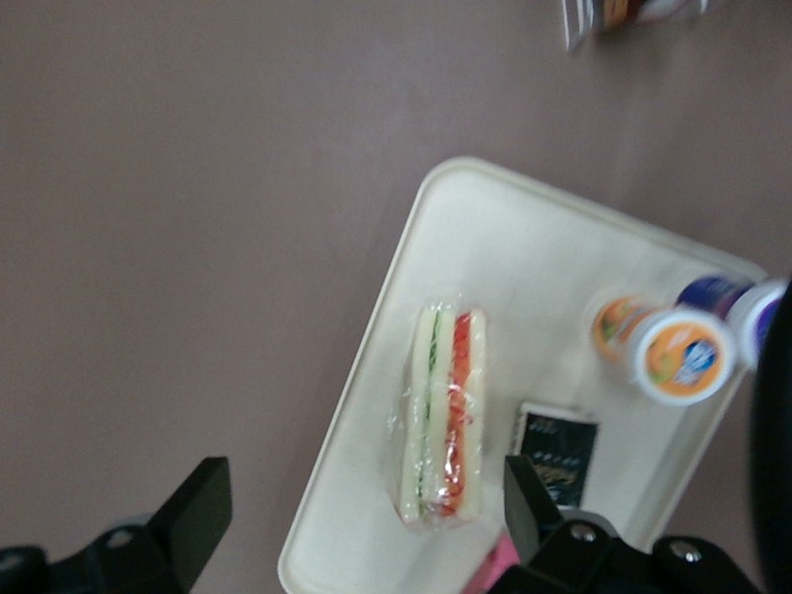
Does the sandwich @ (443, 415) lie left or right of the jaws?
right

Camera view: the tray @ (520, 248) left or right of the gripper?
right

find the forward offset of the tray @ (520, 248) from the fingertips along the approach axis
Roughly is fine. Don't use digits.
two hundred one millimetres

how far forward must the claw go to be level with the sandwich @ (443, 415)
Roughly is fine. Don't use digits.
one hundred sixty-one millimetres

How much do I need to move up or down, in my own frame, to center the gripper on the tray @ (520, 248)? Roughly is fine. Don't use digits.
sixty-four millimetres up

